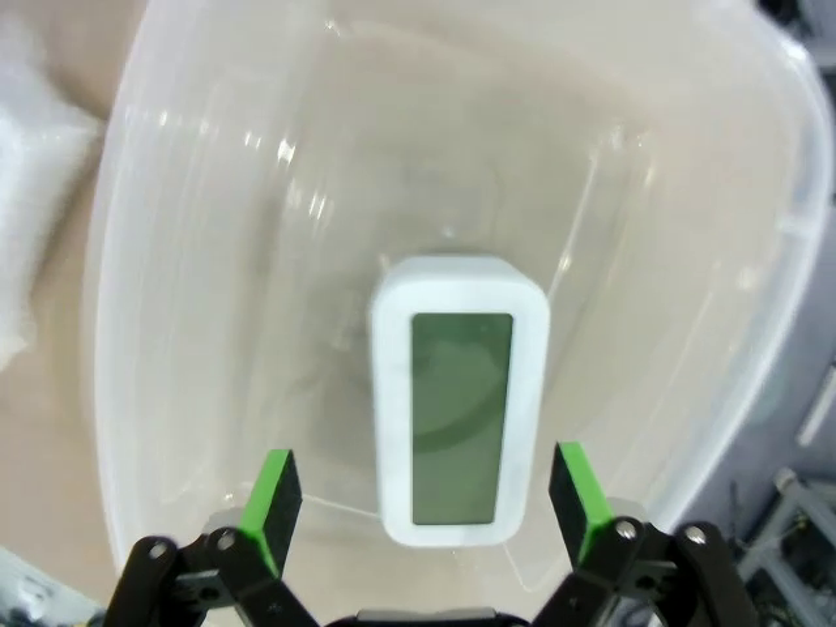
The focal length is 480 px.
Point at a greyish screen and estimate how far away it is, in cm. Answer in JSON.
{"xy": [460, 399], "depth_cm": 19.5}
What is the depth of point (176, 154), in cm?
20.0
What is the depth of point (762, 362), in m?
0.133
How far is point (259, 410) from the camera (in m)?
0.250
